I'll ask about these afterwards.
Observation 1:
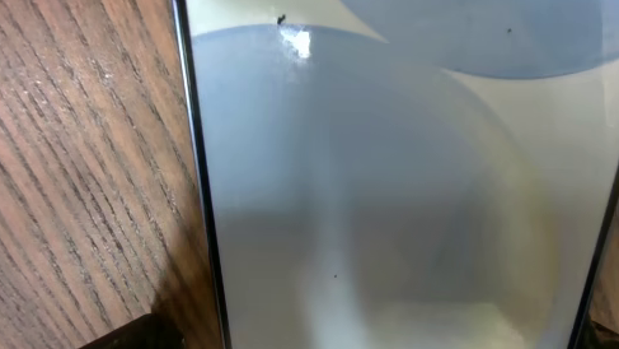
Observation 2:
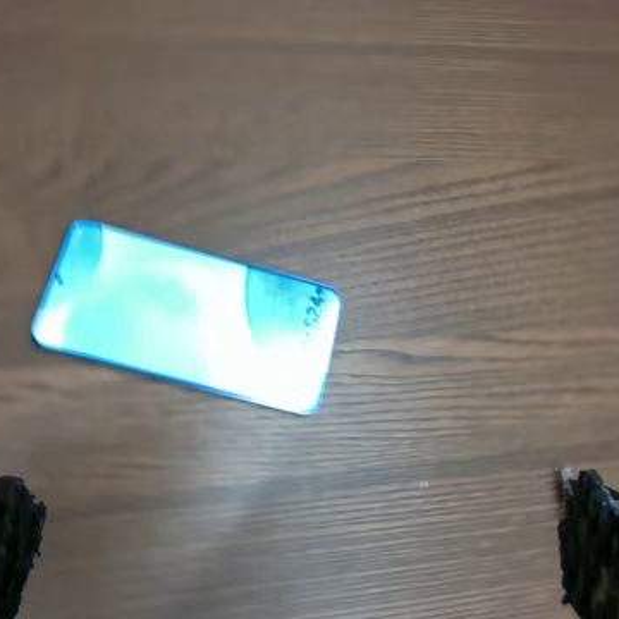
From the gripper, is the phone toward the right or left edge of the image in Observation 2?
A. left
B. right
A. left
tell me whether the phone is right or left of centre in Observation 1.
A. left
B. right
B. right
